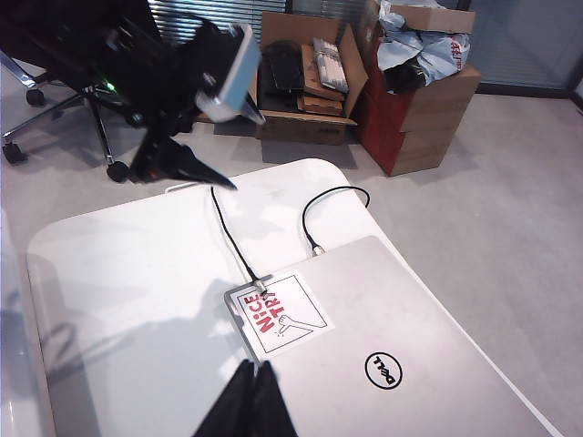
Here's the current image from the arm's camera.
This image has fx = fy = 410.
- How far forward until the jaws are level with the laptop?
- 24.3 cm.
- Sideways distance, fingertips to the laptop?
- Right 8.2 cm.
